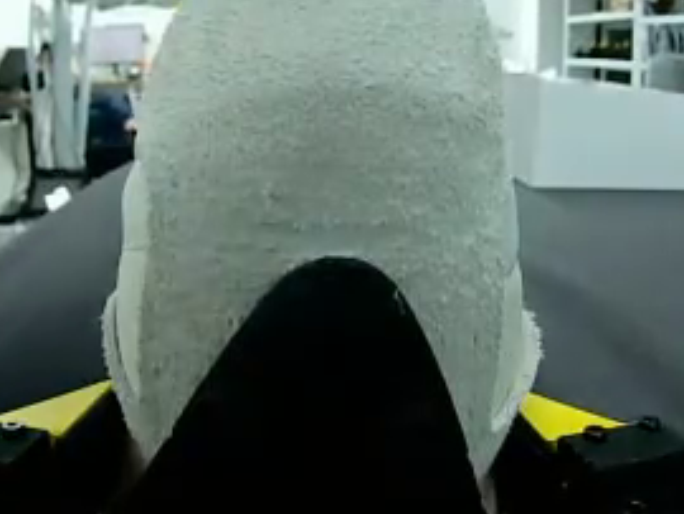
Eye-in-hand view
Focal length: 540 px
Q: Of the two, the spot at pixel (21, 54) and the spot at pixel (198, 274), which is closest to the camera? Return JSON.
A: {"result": "spot at pixel (198, 274)"}
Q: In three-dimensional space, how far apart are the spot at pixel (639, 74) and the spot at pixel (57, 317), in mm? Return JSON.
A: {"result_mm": 4393}
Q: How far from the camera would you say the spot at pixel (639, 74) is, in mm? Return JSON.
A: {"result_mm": 3560}
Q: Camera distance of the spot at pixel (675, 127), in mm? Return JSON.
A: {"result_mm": 457}
